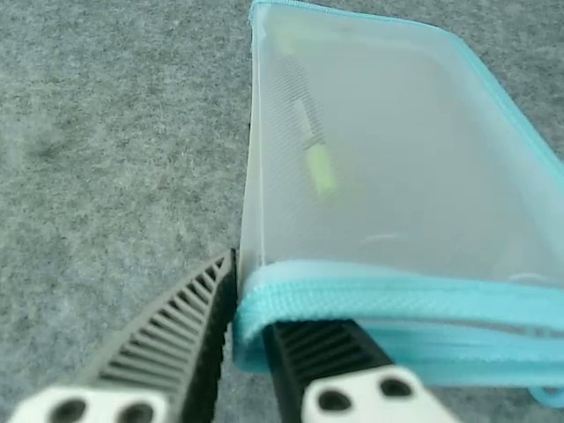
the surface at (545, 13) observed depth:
22.8 cm
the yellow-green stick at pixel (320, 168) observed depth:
16.5 cm
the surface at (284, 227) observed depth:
15.1 cm
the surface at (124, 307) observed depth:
17.0 cm
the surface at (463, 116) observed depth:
18.6 cm
